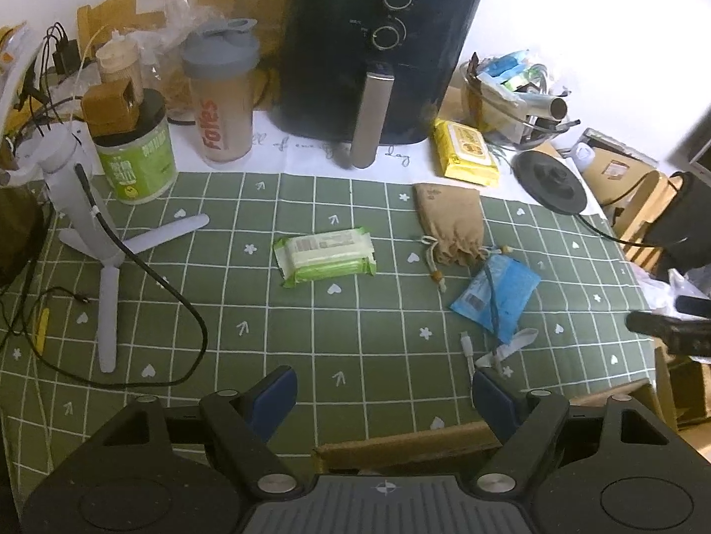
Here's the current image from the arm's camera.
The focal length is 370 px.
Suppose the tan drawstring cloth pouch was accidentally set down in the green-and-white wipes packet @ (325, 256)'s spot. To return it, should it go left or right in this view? right
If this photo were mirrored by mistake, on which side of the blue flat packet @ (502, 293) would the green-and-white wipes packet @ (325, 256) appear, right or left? right
